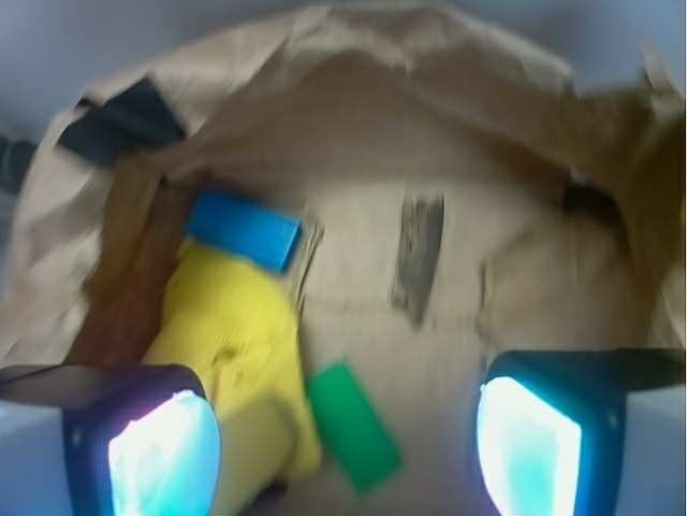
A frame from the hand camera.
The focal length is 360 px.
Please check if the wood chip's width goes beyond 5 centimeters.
no
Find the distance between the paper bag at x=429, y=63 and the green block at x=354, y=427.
The actual distance between the paper bag and the green block is close to 16.9 centimeters.
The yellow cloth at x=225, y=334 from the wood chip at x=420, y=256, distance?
The wood chip lies at a distance from the yellow cloth of about 11.2 centimeters.
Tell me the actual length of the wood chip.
Taking its longest dimension, the wood chip measures about 6.7 centimeters.
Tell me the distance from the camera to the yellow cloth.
The depth of the yellow cloth is 18.6 centimeters.
